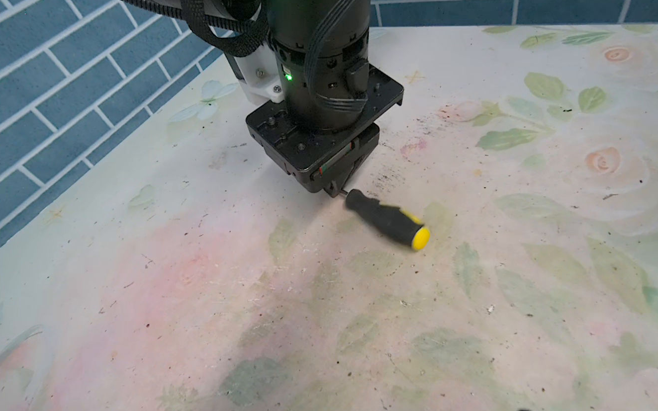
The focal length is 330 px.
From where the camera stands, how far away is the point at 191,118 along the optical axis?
1.648ft

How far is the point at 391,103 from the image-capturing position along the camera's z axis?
243 millimetres

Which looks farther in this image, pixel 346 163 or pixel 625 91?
pixel 625 91

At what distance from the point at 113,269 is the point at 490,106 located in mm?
415

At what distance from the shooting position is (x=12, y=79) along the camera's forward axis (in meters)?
0.460

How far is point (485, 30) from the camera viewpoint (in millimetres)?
433

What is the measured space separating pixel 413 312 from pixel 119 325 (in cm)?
25.5

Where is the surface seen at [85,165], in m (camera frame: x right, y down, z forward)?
(-0.376, -0.057, 0.542)

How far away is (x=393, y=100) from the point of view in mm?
243

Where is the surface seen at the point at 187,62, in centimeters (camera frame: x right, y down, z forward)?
(-25.3, -23.9, 63.2)

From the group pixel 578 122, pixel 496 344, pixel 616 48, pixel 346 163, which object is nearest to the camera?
pixel 496 344

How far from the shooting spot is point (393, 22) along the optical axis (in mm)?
565

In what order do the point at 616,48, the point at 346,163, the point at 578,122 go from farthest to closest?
the point at 616,48 > the point at 578,122 > the point at 346,163

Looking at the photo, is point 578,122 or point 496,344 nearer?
point 496,344

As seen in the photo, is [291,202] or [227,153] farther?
[227,153]

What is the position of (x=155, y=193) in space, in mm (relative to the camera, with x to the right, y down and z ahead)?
(-205, -12, 411)

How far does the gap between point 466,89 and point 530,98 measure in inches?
2.60

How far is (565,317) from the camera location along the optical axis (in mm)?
200

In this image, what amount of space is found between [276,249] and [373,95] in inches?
5.86

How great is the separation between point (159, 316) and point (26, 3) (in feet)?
1.436

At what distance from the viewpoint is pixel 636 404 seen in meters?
0.164

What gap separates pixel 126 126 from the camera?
1.897 ft

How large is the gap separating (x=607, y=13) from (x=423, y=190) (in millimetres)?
355
